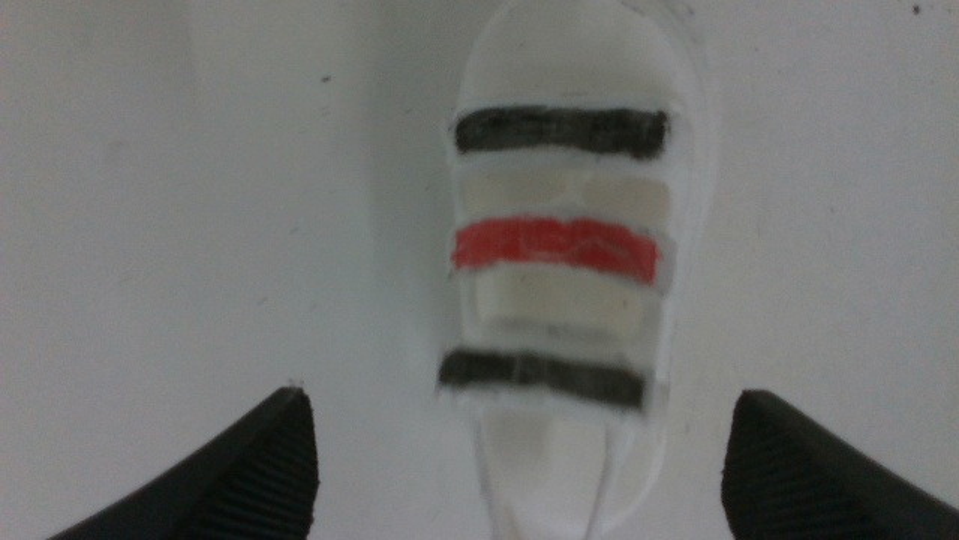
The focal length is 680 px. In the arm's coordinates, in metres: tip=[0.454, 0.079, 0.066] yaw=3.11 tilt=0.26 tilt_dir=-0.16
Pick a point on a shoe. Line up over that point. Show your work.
Shoe: at (558, 285)
Where the gripper would land: (525, 420)
Error right in the image ≈ 0.005 m
Error up in the image ≈ 0.027 m
Image right, in the arm's axes = (cos(yaw), sin(yaw)) = (cos(3.11), sin(3.11)) = (-1.000, 0.032)
Image up, in the arm's axes = (-sin(yaw), cos(yaw)) = (-0.032, -1.000)
Move = error right · image right + error up · image up = 0.005 · (-1.000, 0.032) + 0.027 · (-0.032, -1.000) = (-0.006, -0.027) m
Target = tip + move = (0.454, 0.079) + (-0.006, -0.027) = (0.448, 0.052) m
Distance to move = √((-0.006)² + (-0.027)²) = 0.028 m
Lined up to begin with (within 0.02 m)? 0.028 ≥ 0.02, so no
